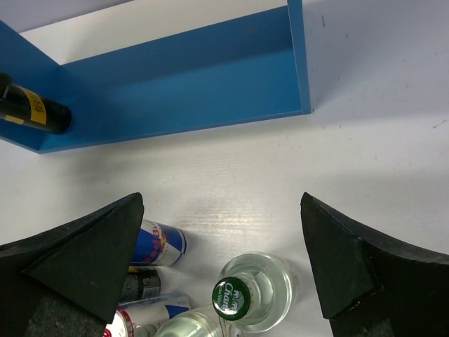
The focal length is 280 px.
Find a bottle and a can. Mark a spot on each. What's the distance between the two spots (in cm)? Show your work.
Bottle: pixel (256, 291), depth ≈ 19.1 cm
Can: pixel (161, 245), depth ≈ 32.0 cm
Difference in the image plane ≈ 9.8 cm
Depth difference = 32.0 - 19.1 = 12.9 cm
Total distance = √(difference in the image plane² + depth difference²) = √(9.8² + 12.9²) = 16.2 cm
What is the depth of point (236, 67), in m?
0.440
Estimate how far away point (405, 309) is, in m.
0.061
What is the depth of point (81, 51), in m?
0.588
